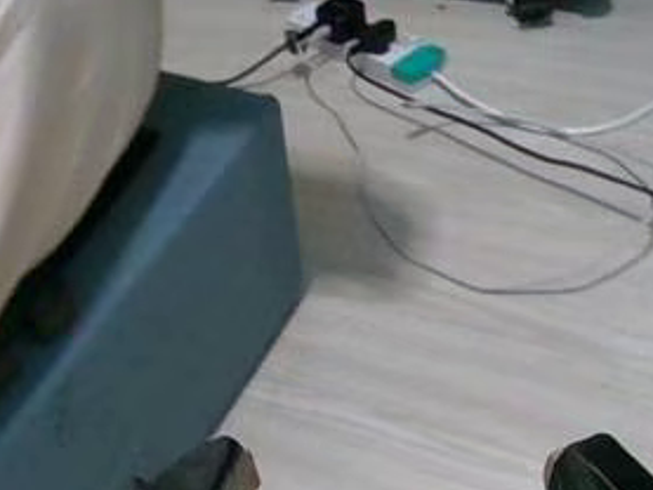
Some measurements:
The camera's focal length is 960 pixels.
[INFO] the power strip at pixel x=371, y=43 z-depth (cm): 103.7
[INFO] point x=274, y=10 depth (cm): 116.7
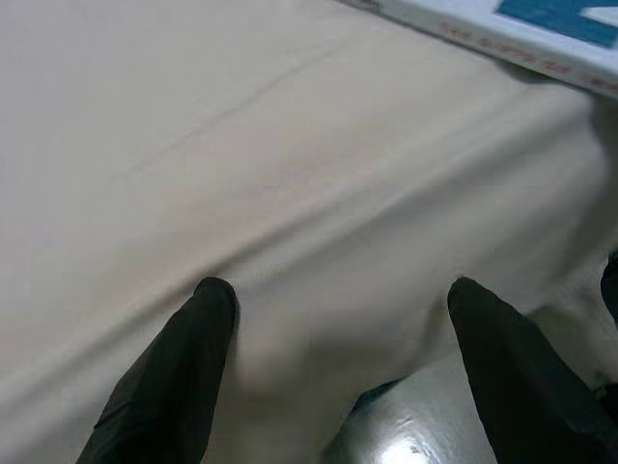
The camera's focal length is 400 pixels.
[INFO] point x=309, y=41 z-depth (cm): 15.1
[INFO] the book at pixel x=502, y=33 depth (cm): 13.5
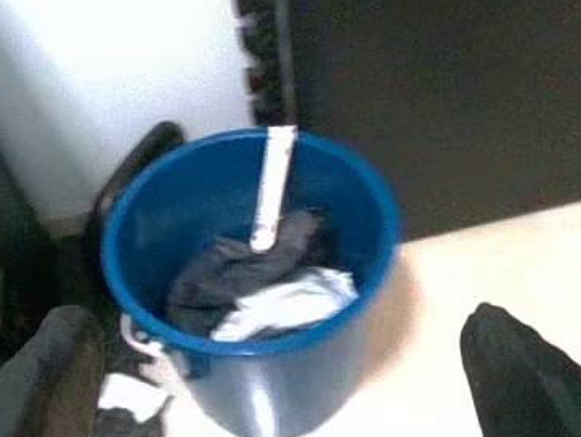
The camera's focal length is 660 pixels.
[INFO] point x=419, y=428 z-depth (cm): 81.2
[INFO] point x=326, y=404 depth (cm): 74.9
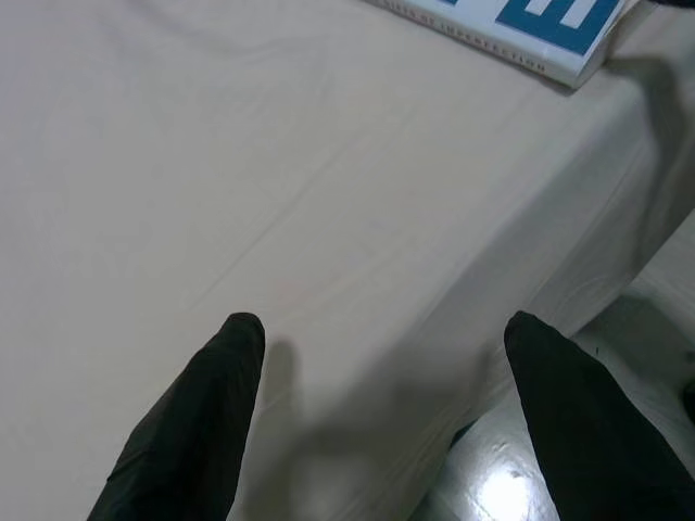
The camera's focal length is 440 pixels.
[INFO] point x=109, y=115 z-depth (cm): 22.3
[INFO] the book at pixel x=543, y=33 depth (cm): 16.2
